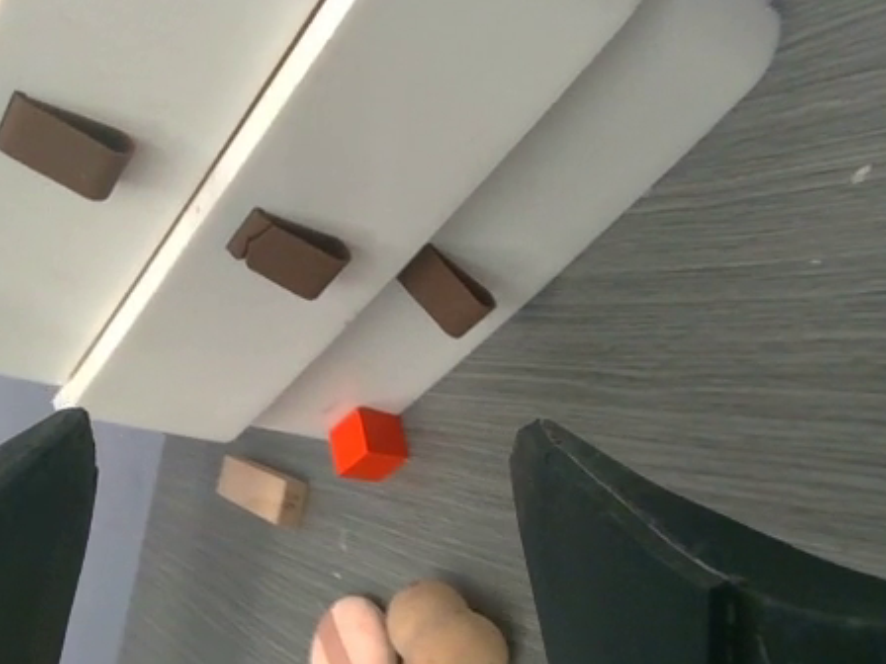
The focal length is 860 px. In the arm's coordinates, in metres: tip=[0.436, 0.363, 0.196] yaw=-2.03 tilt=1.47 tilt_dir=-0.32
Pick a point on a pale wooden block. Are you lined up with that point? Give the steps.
Pale wooden block: pixel (256, 487)
Going straight down, the gripper lands at: (820, 576)
Gap right in the image ~ -0.278 m
Gap up in the image ~ 0.106 m
Image right, in the arm's axes = (cos(yaw), sin(yaw)) = (cos(-2.03), sin(-2.03)) = (-0.443, -0.896)
Image up, in the arm's axes = (-sin(yaw), cos(yaw)) = (0.896, -0.443)
Move = gap right * image right + gap up * image up = -0.278 * (-0.443, -0.896) + 0.106 * (0.896, -0.443) = (0.218, 0.202) m
New position = tip + move = (0.436, 0.363) + (0.218, 0.202) = (0.654, 0.565) m
Length of the move = sqrt(0.218**2 + 0.202**2) = 0.297 m
Lined up (within 0.02 m)? 0.297 >= 0.02, so no
